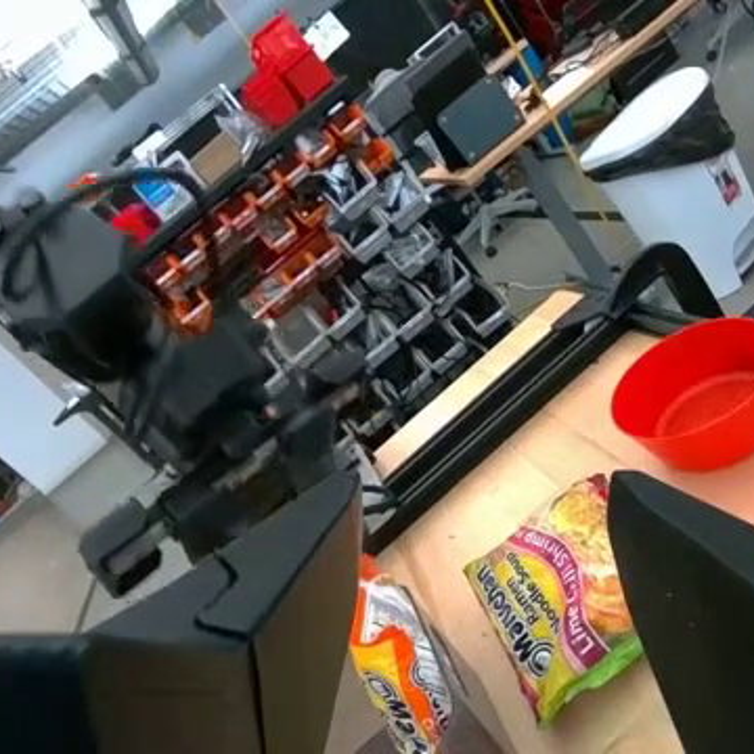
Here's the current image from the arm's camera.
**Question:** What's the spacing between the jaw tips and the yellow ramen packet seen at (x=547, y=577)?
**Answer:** ~0.330 meters

